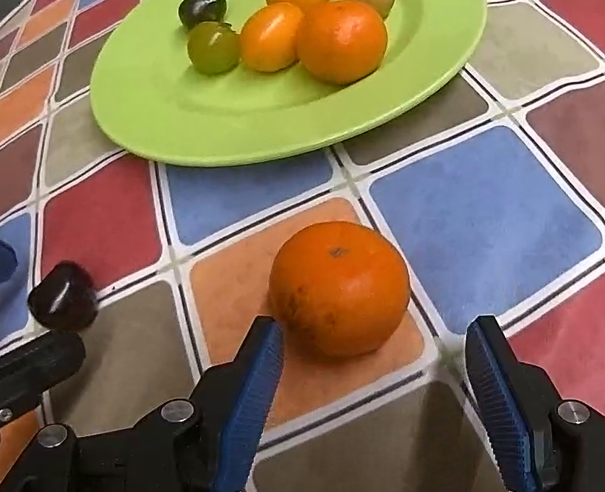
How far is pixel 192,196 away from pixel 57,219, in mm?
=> 79 millimeters
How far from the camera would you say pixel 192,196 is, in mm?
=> 185 millimeters
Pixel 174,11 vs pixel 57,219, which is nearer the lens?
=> pixel 57,219
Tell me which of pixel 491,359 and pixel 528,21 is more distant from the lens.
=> pixel 528,21
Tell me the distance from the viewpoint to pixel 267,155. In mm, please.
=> 160 millimeters
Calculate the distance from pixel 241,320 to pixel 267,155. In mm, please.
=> 60 millimeters
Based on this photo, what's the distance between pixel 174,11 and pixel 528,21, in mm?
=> 217 millimeters
